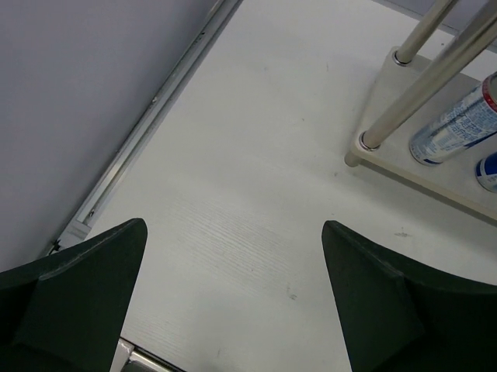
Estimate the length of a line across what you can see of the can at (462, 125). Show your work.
Actual size: about 4.7 cm
Edge pixels: (450, 109), (477, 143)
Size in pixels = sqrt((477 - 450)^2 + (143 - 109)^2) = 43 px
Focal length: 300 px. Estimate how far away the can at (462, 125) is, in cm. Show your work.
Distance = focal length * actual size / size in pixels = 300 * 4.7 / 43 = 32.8 cm
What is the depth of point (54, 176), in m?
0.381
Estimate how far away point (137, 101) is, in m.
0.478
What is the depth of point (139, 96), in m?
0.474
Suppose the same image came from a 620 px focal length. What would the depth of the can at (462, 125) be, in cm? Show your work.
Distance = focal length * actual size / size in pixels = 620 * 4.7 / 43 = 67.8 cm
